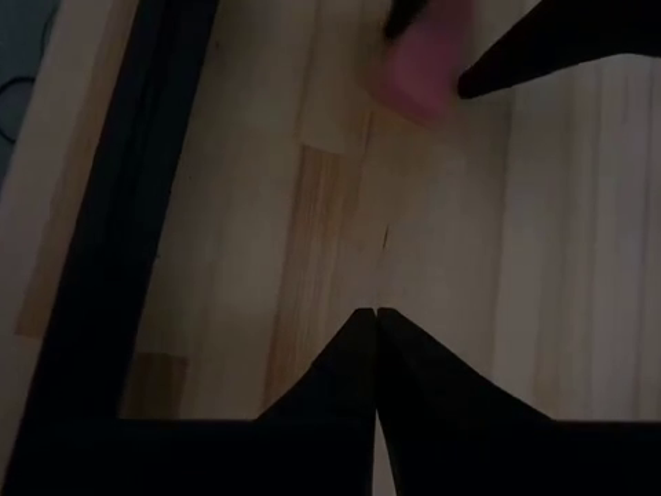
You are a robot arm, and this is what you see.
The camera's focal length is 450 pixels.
Which of the two, the surface at (635, 219) or the dark frame rail near (159, 166), is further from the camera? Answer: the surface at (635, 219)
Could you estimate how much farther the surface at (298, 335) is from the camera than the surface at (6, 466)? Use metres. No need to be exact. Answer: roughly 0.04 m
I wonder if the surface at (298, 258) is further away from the camera than the surface at (146, 185). Answer: yes
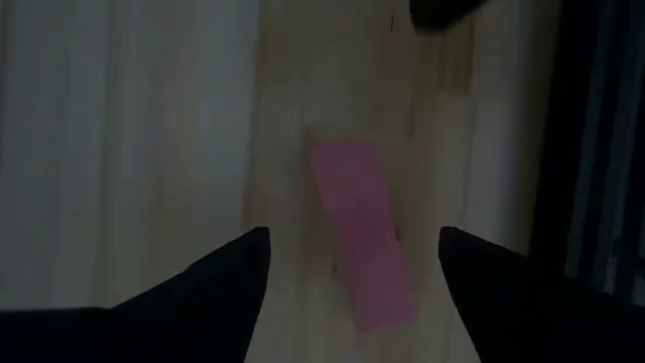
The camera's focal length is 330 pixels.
Which of the two, the pink bar near (360, 237) or the surface at (178, 280), is further from the camera? Answer: the pink bar near (360, 237)
